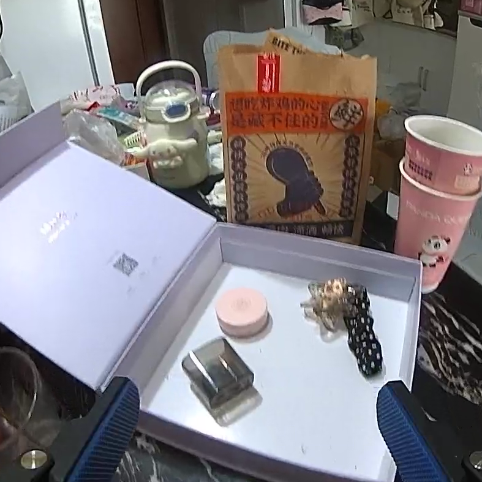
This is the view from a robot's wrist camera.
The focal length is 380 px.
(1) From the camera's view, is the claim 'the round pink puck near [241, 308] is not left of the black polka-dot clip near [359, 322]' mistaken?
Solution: yes
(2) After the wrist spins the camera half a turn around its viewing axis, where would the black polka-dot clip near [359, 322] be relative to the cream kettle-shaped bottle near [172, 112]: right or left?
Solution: left
